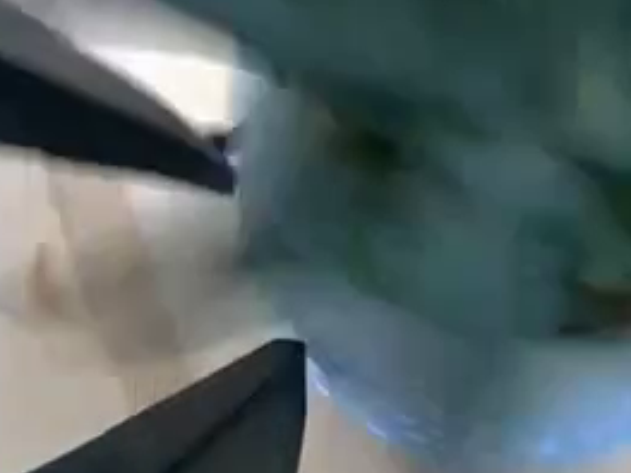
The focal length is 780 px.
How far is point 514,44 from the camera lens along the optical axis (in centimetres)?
10.5

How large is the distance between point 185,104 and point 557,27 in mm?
104

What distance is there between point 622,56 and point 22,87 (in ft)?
0.277

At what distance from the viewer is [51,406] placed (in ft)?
0.527

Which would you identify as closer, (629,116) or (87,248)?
(629,116)

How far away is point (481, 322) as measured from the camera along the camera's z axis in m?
0.110

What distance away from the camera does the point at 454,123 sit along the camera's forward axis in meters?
0.105

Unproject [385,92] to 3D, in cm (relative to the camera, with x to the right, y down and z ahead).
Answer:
(1.0, -1.9, 10.4)

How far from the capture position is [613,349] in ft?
0.358

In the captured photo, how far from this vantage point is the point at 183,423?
3.07 inches

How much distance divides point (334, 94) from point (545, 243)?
0.036m

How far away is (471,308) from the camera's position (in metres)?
0.109

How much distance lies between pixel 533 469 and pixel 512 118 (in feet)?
0.269

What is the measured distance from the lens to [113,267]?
0.172m

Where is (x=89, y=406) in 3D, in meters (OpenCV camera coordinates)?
(-0.042, 0.033, 0.160)

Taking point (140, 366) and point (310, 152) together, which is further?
point (140, 366)

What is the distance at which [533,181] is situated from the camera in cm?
10.5

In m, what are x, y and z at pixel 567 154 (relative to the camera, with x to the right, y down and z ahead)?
(0.035, -0.012, 0.105)

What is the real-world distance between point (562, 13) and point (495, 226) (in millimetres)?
32

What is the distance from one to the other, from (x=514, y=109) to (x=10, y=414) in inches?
4.44

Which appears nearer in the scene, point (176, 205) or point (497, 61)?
point (497, 61)
